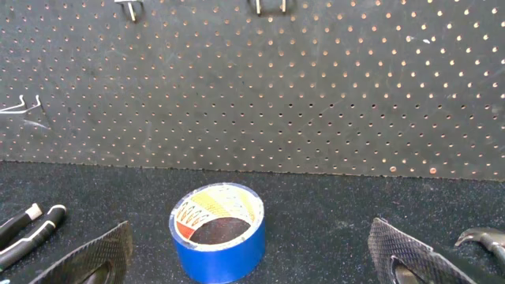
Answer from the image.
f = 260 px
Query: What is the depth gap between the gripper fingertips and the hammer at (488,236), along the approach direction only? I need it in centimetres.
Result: Projected onto the approach axis, the distance from the fingertips to the hammer at (488,236) comes to 10.9 centimetres.
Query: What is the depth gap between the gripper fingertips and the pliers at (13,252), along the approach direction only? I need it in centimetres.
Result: Projected onto the approach axis, the distance from the fingertips to the pliers at (13,252) comes to 10.9 centimetres.
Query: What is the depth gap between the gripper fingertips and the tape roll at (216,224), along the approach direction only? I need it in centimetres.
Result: Projected onto the approach axis, the distance from the fingertips to the tape roll at (216,224) comes to 14.7 centimetres.
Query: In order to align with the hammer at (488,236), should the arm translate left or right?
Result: Relative to my fingers, the hammer at (488,236) is on my right.
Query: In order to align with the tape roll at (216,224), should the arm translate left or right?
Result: To bring the tool in line with the tape roll at (216,224), nudge it left.
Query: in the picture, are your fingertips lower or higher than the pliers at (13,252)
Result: In the picture, the fingertips appear higher than the pliers at (13,252).
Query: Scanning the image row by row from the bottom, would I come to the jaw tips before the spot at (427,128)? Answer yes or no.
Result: Yes.
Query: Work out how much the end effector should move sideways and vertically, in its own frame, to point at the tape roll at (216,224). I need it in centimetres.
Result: The sideways and vertical offset from the gripper's axis to the tape roll at (216,224) is 4.3 centimetres to the left and 15.1 centimetres down.
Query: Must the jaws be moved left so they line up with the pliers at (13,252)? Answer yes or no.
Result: Yes.
